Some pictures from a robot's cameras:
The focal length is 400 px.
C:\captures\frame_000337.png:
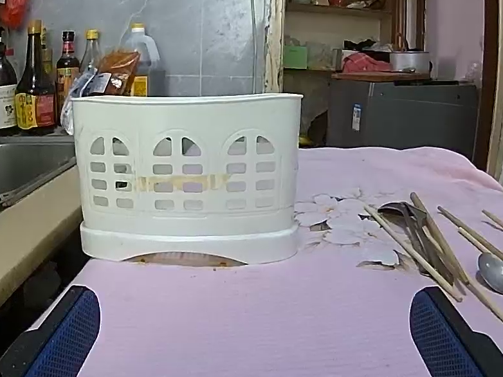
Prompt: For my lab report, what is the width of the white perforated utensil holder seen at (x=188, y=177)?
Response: 11.6 cm

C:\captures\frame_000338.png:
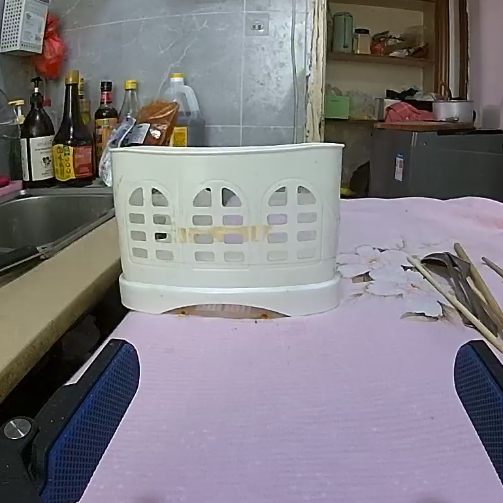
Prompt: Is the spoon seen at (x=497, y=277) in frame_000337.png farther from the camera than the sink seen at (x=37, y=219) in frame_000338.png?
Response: no

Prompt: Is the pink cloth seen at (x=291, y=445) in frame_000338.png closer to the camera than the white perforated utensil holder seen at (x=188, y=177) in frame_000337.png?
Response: yes

